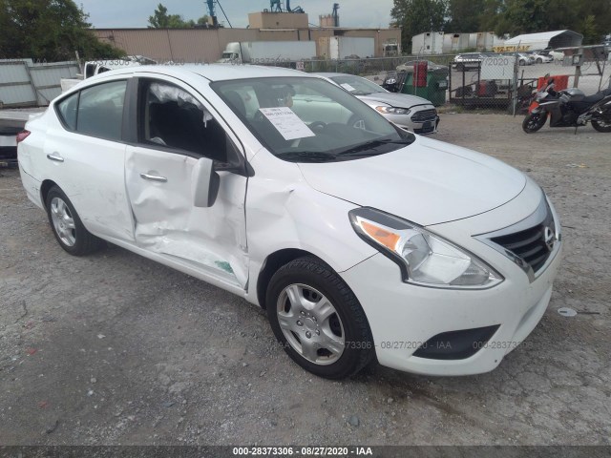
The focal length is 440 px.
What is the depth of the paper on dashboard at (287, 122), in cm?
288.5
